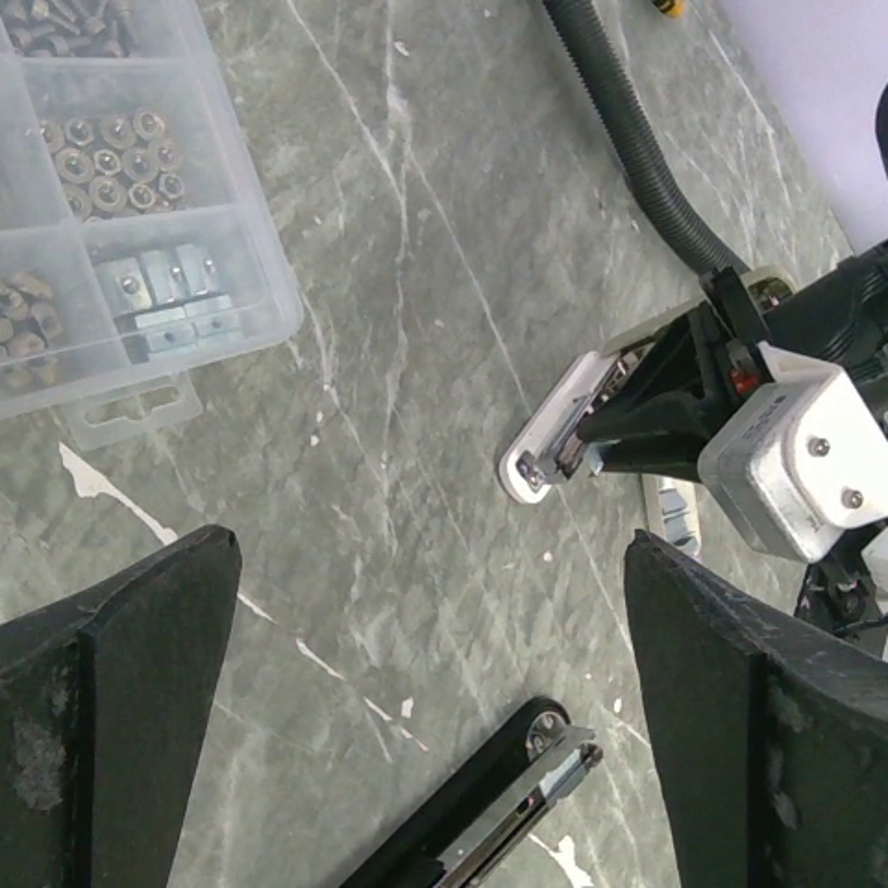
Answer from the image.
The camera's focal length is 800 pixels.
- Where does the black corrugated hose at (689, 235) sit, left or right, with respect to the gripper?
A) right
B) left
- A
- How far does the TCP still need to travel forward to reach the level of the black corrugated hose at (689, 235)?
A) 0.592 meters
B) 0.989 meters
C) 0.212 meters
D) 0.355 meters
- D
